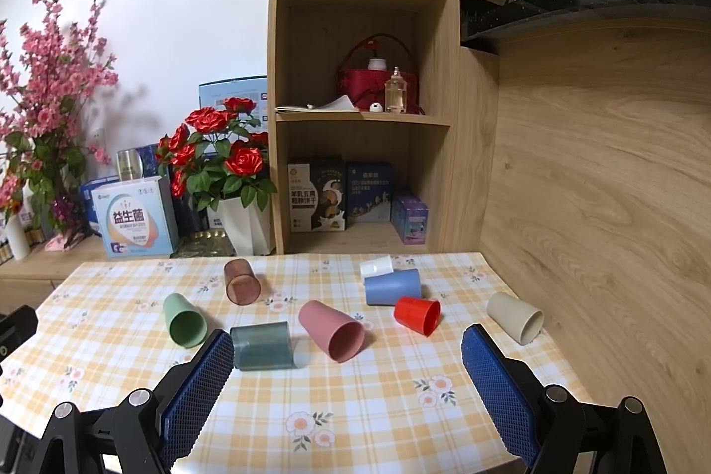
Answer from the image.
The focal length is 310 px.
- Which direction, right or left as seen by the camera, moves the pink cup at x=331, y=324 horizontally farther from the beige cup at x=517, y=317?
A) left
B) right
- A
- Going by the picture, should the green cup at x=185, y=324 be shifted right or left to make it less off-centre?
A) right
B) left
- A
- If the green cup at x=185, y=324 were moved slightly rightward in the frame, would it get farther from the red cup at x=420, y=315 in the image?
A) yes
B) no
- B
